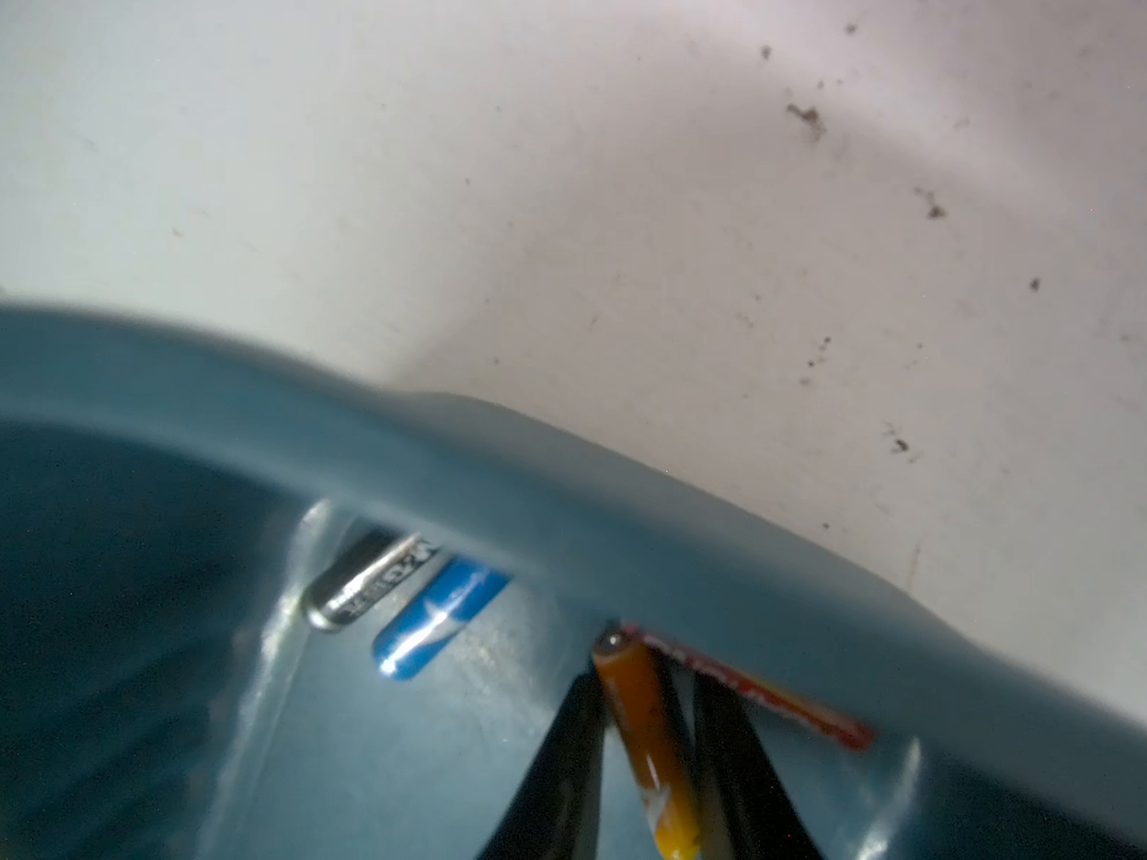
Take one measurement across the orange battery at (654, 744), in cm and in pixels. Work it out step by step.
True span ~ 1.0 cm
Edge pixels: (627, 753), (680, 736)
Span in pixels = sqrt((680 - 627)**2 + (753 - 736)**2) = 56 px
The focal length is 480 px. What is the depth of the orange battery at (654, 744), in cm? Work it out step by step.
Depth = focal length * true span / span in pixels = 480 * 1.0 / 56 = 8.6 cm
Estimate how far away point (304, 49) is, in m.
0.076
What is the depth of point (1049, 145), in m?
0.080
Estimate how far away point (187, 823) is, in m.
0.096
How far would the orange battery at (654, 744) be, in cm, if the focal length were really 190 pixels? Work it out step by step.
Depth = focal length * true span / span in pixels = 190 * 1.0 / 56 = 3.4 cm
